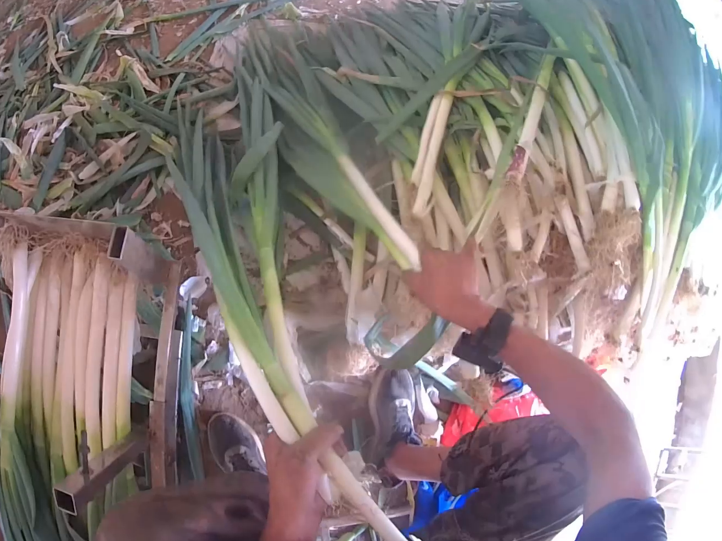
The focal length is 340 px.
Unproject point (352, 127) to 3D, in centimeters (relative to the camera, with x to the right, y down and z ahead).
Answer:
(-1.4, -31.6, 69.8)

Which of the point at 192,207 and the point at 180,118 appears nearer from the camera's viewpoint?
the point at 192,207

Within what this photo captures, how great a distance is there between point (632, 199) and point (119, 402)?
843 millimetres

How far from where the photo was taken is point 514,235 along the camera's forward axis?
48.2 cm

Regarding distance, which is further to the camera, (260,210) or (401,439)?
(401,439)

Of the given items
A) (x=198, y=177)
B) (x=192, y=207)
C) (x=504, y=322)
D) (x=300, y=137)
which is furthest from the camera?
(x=300, y=137)

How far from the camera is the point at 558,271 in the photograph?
51.9cm

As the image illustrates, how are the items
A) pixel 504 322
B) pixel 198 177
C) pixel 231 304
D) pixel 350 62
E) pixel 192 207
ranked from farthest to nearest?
1. pixel 350 62
2. pixel 198 177
3. pixel 192 207
4. pixel 231 304
5. pixel 504 322

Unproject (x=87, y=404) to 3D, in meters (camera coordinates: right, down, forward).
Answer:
(-0.410, 0.208, 0.356)

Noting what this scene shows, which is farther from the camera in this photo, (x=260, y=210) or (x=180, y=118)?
(x=180, y=118)

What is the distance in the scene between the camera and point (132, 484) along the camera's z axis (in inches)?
13.59

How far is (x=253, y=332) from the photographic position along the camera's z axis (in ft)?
1.271

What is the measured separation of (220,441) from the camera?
1.878ft

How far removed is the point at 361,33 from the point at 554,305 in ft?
2.790

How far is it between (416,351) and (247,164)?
41.6cm

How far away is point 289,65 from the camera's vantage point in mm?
759

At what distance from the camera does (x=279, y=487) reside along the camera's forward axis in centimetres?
27.6

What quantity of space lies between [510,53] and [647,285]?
57.9 centimetres

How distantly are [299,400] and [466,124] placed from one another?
546 millimetres

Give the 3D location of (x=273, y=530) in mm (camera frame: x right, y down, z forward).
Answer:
(-81, 260, 254)

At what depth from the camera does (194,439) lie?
582 millimetres

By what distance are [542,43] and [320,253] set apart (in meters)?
0.708

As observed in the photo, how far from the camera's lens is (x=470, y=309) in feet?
1.261
